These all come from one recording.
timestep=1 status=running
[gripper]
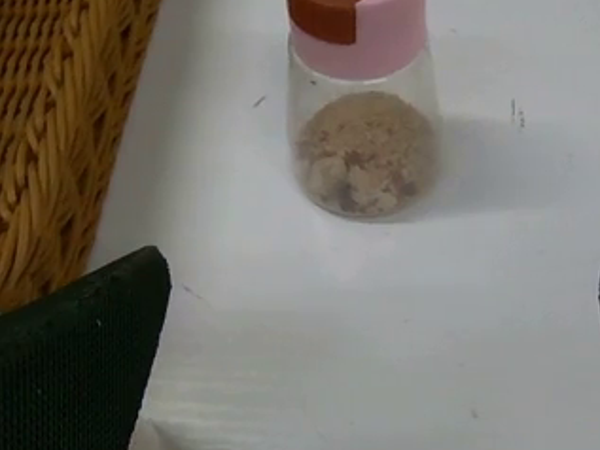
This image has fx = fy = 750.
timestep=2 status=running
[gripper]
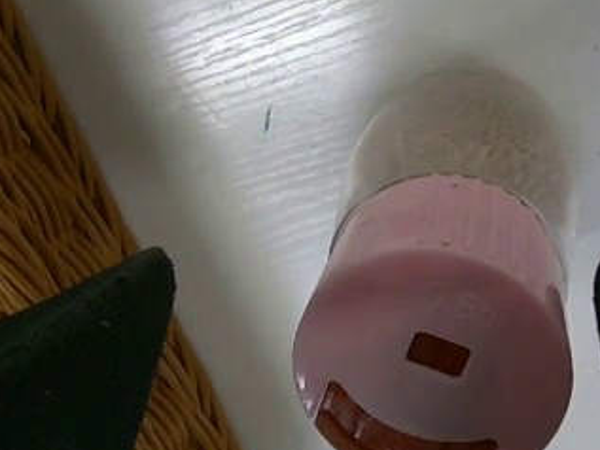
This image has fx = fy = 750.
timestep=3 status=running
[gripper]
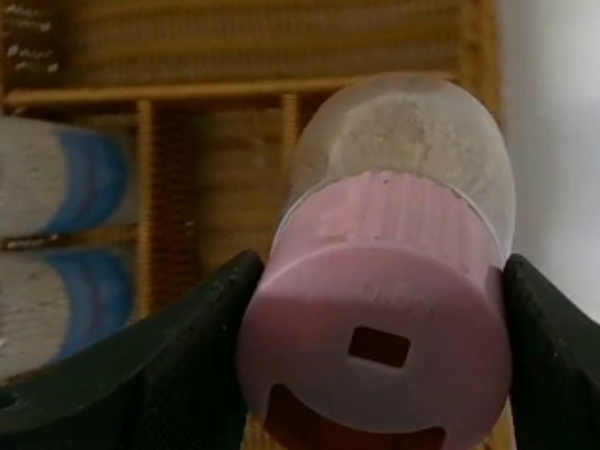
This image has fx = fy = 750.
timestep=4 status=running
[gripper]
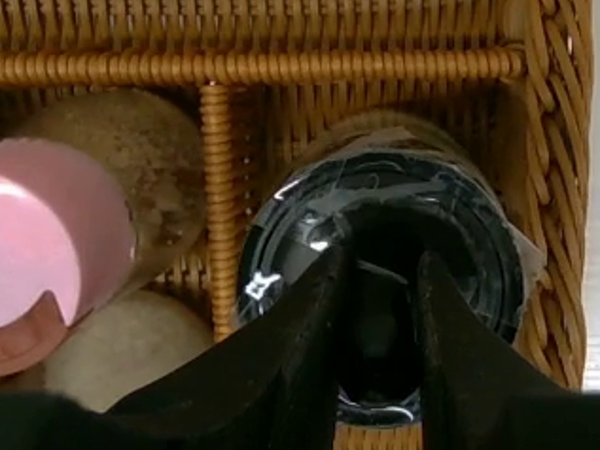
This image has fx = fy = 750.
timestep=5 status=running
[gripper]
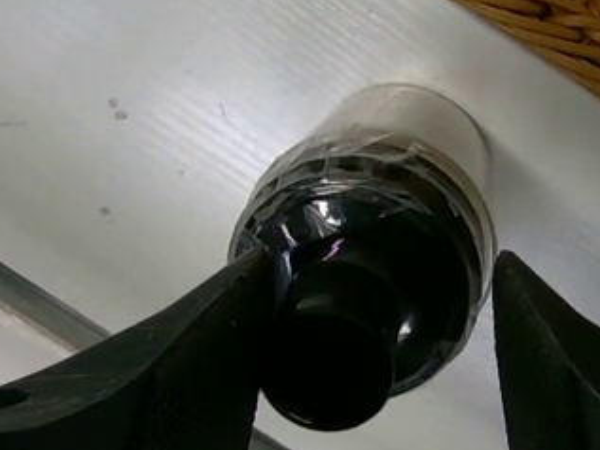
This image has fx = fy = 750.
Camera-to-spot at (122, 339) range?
Around 4.1 inches

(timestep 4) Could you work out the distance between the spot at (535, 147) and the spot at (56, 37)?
Around 6.4 inches

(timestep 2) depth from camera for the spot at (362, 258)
Around 4.6 inches

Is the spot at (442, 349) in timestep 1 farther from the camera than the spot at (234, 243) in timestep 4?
Yep

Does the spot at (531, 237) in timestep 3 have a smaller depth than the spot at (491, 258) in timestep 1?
Nope

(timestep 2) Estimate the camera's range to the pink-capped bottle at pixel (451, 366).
Around 4.7 inches

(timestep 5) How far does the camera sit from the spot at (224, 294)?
Around 4.7 inches

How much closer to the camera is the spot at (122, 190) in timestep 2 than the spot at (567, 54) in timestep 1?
3.6 inches

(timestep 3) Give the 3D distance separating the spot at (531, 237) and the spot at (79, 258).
Around 9.3 inches

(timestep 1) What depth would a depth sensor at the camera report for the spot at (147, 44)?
Around 14.4 inches

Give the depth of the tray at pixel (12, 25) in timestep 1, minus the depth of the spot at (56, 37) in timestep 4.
4.7 inches

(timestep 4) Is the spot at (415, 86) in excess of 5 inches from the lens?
Yep

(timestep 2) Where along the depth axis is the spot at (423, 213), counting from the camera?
Around 4.9 inches

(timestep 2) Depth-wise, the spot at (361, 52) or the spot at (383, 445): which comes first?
The spot at (383, 445)

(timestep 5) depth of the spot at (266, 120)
Around 10.6 inches

